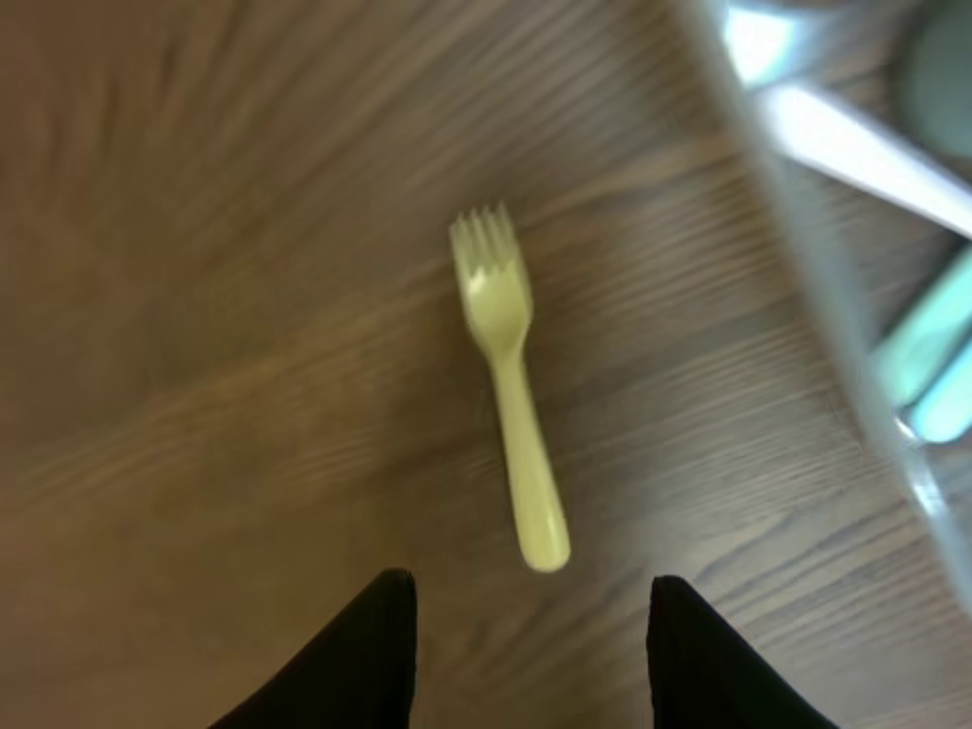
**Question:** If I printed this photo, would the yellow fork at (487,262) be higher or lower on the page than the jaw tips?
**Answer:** The yellow fork at (487,262) is higher in the photo.

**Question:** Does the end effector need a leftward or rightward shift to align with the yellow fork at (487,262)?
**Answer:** Left!

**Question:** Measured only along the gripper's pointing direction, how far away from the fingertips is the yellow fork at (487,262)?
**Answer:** 18.3 cm more.

